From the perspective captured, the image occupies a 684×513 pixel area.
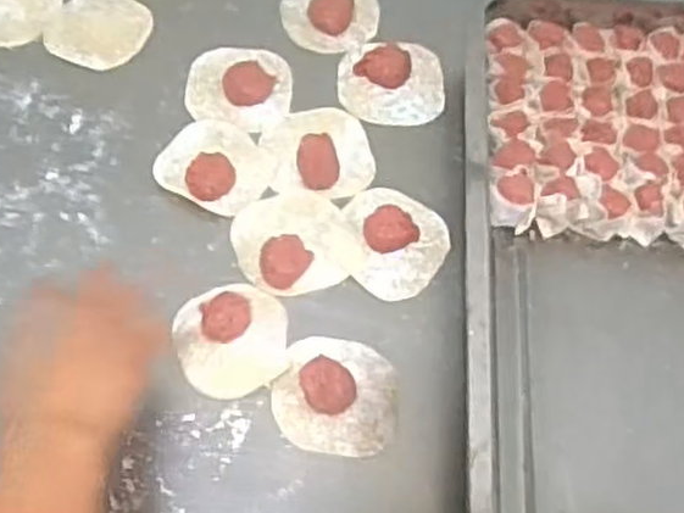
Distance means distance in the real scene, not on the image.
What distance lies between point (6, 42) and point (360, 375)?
399 millimetres

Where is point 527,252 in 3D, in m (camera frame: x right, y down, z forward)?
(0.130, -0.001, 0.628)

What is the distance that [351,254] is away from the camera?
24.02 inches

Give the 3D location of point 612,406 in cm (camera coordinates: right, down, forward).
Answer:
(17.6, 9.9, 57.1)

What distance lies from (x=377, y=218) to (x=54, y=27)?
0.315 metres

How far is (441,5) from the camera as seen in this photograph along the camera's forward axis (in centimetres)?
72.2

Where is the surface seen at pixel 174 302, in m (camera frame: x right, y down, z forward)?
(-0.114, 0.032, 0.580)

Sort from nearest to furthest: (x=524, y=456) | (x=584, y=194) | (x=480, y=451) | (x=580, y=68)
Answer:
(x=480, y=451) → (x=524, y=456) → (x=584, y=194) → (x=580, y=68)

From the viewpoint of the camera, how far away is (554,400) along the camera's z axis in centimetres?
56.9

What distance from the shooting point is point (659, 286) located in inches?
24.49

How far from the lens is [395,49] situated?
70.5 centimetres

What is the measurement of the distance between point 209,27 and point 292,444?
35.8 cm

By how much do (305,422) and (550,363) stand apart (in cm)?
16.9

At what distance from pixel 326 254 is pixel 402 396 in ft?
0.380

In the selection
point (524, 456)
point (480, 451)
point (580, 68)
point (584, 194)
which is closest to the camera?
point (480, 451)

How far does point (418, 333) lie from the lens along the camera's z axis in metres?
0.592

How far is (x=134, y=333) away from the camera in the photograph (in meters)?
0.465

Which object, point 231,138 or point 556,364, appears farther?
point 231,138

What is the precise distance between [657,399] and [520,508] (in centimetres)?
12.5

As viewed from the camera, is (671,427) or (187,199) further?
(187,199)

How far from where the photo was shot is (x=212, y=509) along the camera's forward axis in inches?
20.22

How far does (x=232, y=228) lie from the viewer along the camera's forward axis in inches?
24.34

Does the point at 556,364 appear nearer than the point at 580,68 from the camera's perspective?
Yes
